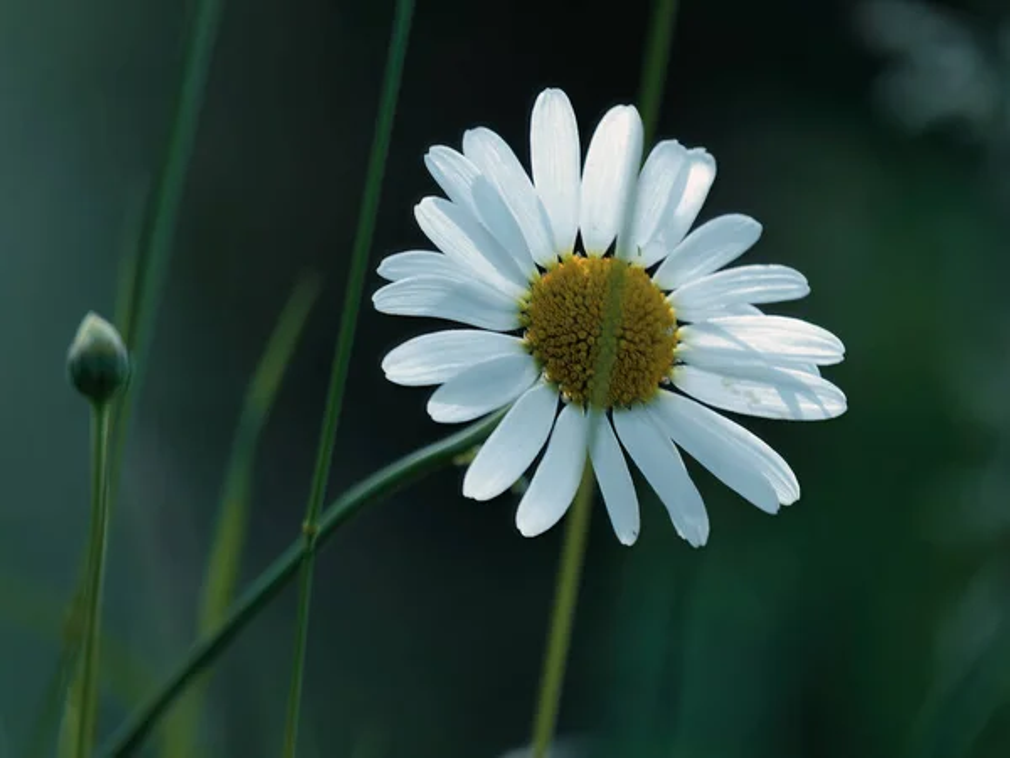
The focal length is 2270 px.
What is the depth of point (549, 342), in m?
0.224
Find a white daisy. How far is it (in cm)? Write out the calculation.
Pixel: (563, 312)
Endpoints: (425, 160), (798, 491)
Apparent span = √((798 - 425)² + (491 - 160)²) = 499 px
Real span ≈ 4.9 cm
Distance = focal length · real span / apparent span = 2270 · 4.9 / 499 = 22.3 cm
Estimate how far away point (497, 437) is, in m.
0.210
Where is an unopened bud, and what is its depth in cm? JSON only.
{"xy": [98, 359], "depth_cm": 20.3}
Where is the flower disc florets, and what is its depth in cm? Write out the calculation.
Pixel: (586, 339)
Endpoints: (539, 278), (660, 381)
Apparent span = √((660 - 539)² + (381 - 278)²) = 159 px
Real span ≈ 1.6 cm
Distance = focal length · real span / apparent span = 2270 · 1.6 / 159 = 22.8 cm
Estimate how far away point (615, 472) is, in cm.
21.5
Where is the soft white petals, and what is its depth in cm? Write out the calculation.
Pixel: (763, 391)
Endpoints: (674, 379), (845, 403)
Apparent span = √((845 - 674)² + (403 - 379)²) = 173 px
Real span ≈ 1.7 cm
Distance = focal length · real span / apparent span = 2270 · 1.7 / 173 = 22.3 cm
